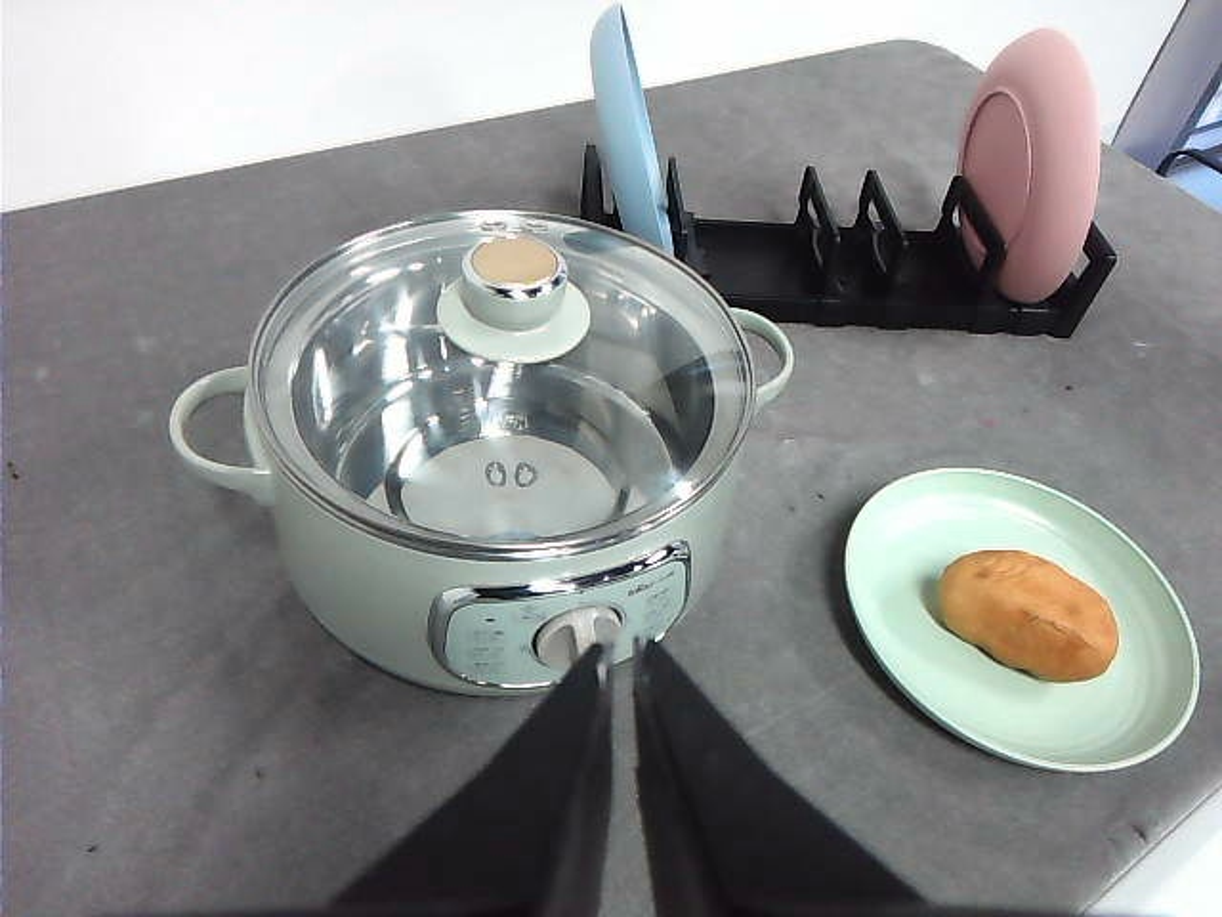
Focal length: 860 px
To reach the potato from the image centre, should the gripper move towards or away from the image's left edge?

away from

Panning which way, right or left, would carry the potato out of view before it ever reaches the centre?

left

